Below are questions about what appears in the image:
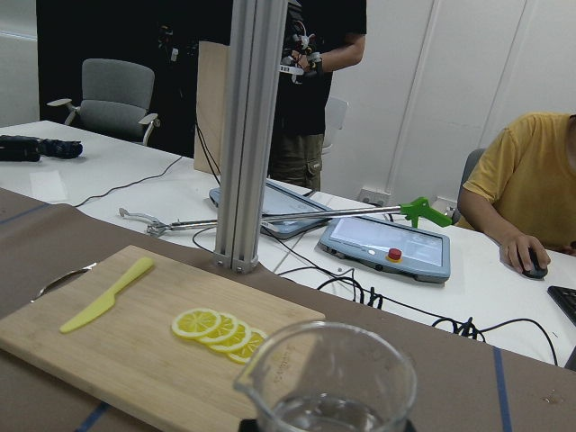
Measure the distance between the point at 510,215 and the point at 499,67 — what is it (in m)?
1.130

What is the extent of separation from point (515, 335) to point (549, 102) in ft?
5.778

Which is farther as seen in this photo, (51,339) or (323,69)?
(323,69)

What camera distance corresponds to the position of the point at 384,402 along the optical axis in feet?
0.462

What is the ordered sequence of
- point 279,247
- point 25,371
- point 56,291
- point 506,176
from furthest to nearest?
point 506,176
point 279,247
point 56,291
point 25,371

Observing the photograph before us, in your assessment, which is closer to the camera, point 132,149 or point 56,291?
point 56,291

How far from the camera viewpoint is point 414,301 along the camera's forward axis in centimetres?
83.7

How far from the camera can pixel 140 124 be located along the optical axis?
94.36 inches

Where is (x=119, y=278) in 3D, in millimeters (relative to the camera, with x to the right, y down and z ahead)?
(-233, 88, 572)

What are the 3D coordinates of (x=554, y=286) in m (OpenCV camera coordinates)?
(0.605, 0.164, 0.946)

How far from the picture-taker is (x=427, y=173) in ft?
7.842

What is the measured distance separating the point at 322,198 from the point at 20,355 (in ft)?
2.990

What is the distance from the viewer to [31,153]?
121.3 cm

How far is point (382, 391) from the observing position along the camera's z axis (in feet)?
0.473

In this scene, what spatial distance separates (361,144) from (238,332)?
2085mm

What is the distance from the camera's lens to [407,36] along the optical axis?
2169 mm

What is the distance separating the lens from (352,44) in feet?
4.962

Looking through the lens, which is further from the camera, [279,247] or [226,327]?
[279,247]

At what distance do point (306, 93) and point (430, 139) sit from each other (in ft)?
3.506

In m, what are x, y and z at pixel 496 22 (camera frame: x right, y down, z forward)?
(1.012, -0.937, 2.027)

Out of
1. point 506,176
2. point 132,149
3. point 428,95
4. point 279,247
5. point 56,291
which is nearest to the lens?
point 56,291

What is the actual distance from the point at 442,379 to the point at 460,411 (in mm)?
47

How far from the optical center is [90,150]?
1.378 metres
